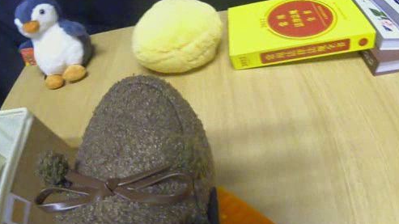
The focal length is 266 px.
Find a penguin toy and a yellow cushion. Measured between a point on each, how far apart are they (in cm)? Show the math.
Penguin toy: at (52, 39), depth ≈ 48.4 cm
Yellow cushion: at (176, 35), depth ≈ 43.2 cm
Gap in the image plane ≈ 27.1 cm
Depth gap = 48.4 − 43.2 = 5.2 cm
Total distance = √(gap in the image plane² + depth gap²) = √(27.1² + 5.2²) = 27.6 cm
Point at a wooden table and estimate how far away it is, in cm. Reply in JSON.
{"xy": [365, 161], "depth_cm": 29.9}
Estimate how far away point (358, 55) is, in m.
0.447
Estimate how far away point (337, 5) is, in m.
0.463
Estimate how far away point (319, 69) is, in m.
0.438
